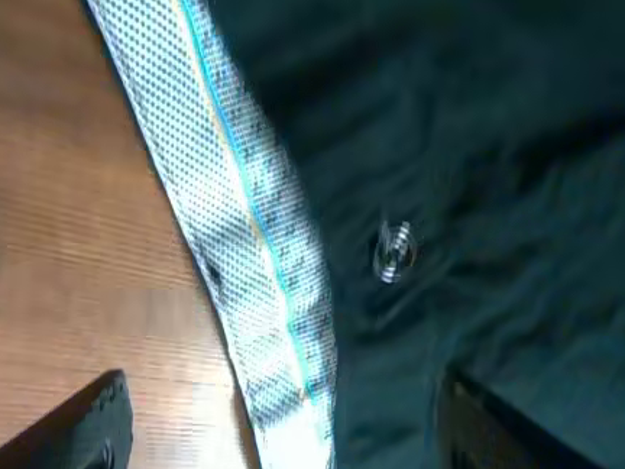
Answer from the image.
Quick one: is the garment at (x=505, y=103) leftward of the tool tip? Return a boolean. False
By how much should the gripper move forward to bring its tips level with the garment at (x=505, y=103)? ~3.8 in
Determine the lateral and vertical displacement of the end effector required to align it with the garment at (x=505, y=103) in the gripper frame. Right by 3.0 in; up by 1.5 in
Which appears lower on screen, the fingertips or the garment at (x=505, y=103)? The fingertips
